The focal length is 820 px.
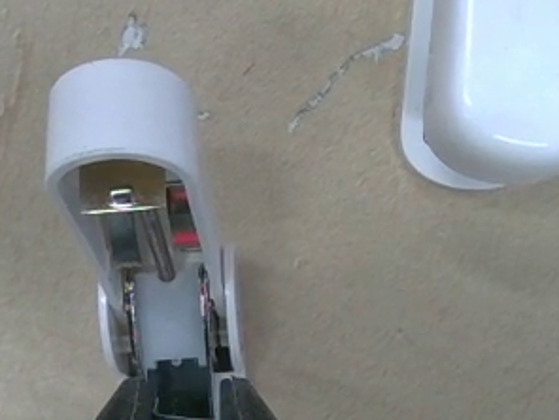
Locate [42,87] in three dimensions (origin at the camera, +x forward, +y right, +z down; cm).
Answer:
(18.0, -5.2, -2.7)

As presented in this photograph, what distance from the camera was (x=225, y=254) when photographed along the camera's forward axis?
17.9 centimetres

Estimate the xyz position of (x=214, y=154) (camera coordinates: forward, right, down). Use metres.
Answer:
(0.181, -0.015, -0.012)

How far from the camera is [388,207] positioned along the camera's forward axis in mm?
182

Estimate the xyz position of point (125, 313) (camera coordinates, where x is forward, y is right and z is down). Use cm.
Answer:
(15.7, -3.0, 2.0)

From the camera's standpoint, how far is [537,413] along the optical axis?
0.603ft

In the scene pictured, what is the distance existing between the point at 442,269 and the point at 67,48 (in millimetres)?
95

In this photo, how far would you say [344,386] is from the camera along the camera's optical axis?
183mm

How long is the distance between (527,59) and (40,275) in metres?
0.109

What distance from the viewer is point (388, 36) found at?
0.182 meters

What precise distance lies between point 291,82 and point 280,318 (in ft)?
0.168

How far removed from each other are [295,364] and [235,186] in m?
0.042

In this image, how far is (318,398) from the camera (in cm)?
18.3

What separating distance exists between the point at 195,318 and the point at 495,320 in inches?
2.68

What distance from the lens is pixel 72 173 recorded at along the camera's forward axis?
113 mm

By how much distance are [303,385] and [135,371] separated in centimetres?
4.0

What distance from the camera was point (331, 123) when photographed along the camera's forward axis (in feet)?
0.597

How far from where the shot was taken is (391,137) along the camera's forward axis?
182mm
